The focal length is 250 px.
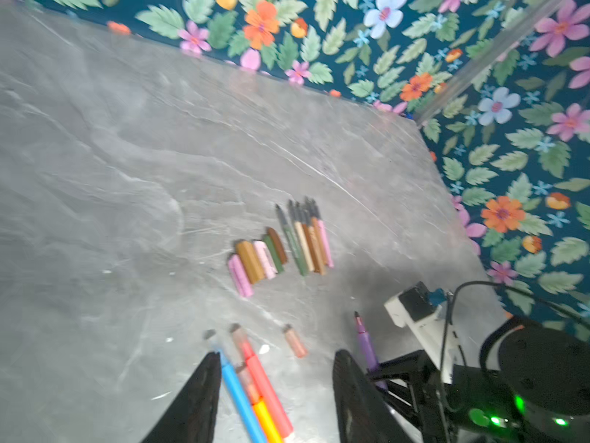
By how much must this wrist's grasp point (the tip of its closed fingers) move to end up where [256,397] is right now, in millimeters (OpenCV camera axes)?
(-39, 145, 197)

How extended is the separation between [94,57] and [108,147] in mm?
172

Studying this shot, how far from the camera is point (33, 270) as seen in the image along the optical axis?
0.246m

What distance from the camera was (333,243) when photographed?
46.0cm

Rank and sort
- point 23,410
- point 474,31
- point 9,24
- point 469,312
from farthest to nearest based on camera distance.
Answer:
point 474,31 → point 469,312 → point 9,24 → point 23,410

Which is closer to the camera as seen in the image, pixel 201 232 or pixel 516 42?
pixel 201 232

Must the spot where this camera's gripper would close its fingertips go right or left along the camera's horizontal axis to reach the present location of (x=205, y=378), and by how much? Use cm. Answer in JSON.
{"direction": "left", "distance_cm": 2.1}

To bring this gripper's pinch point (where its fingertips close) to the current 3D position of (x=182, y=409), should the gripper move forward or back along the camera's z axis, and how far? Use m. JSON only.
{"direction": "back", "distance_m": 0.029}

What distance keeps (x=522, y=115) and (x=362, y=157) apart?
41.9cm

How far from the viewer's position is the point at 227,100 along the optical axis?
0.483m

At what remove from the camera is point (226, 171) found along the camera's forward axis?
1.356 ft

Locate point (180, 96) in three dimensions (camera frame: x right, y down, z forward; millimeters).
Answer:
(-208, -211, 434)

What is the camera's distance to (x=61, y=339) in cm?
23.7

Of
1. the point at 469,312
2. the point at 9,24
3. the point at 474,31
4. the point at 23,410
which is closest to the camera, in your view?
the point at 23,410

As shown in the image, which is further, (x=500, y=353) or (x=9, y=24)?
(x=9, y=24)

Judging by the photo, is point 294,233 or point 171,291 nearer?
point 171,291

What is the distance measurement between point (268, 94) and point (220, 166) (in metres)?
0.235

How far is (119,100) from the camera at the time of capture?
373 mm

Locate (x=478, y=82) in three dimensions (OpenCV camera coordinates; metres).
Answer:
(0.517, -0.368, 0.739)

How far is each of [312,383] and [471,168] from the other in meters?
0.730

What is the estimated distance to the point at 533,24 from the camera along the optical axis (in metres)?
0.641

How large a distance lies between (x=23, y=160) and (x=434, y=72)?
0.915 meters

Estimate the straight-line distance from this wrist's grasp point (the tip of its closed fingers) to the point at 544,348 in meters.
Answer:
0.224

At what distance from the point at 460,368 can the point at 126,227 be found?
42.0cm

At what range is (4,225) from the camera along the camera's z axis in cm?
24.9

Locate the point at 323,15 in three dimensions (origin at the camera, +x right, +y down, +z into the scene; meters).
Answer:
(0.057, -0.405, 0.528)

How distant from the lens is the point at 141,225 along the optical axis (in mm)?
315
